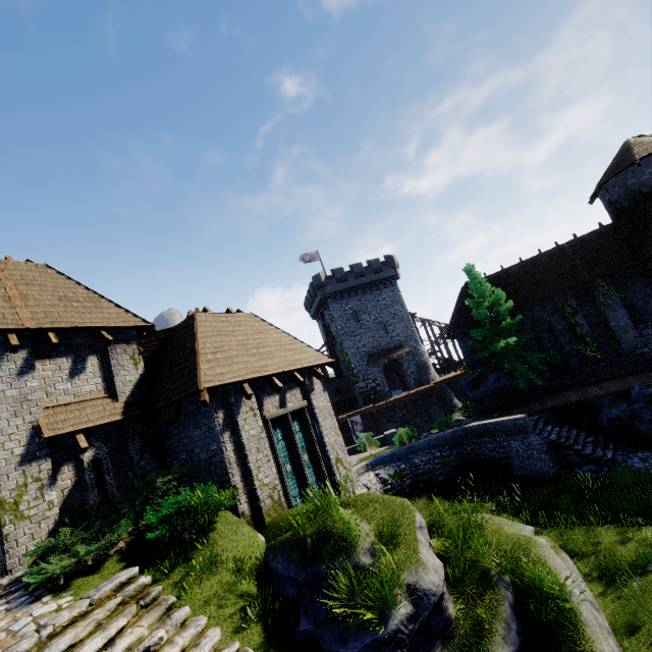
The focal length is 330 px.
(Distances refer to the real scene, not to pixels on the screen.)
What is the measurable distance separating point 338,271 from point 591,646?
37758 millimetres

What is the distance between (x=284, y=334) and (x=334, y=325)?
26.1 meters

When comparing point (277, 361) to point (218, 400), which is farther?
point (277, 361)

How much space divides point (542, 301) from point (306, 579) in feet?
75.3

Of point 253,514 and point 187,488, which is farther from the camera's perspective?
point 253,514

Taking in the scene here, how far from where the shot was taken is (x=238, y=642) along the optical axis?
5594mm

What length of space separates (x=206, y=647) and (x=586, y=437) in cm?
1755

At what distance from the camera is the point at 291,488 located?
1110cm

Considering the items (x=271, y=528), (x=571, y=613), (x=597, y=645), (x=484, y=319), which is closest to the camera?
(x=597, y=645)

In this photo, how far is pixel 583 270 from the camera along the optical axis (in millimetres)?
21406

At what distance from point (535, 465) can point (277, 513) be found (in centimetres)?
1201

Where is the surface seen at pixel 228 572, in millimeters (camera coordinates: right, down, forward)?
(-2176, 5504, 7293)

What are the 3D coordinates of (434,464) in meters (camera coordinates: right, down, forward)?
(5.54, 7.05, 16.64)

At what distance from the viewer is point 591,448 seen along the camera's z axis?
14.2 metres

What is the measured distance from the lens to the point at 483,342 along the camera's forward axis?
22.4 m

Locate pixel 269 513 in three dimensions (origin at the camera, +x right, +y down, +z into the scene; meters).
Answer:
(-1.67, 5.54, 9.62)

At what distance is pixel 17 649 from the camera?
487 centimetres

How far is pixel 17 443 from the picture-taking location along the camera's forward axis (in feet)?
26.8

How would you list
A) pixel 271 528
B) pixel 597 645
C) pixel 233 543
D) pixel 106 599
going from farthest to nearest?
pixel 271 528, pixel 233 543, pixel 106 599, pixel 597 645

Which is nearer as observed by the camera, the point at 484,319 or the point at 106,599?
the point at 106,599

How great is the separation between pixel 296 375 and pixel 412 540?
7.11 metres

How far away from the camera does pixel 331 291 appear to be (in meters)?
40.5

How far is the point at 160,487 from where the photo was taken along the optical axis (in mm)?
8625
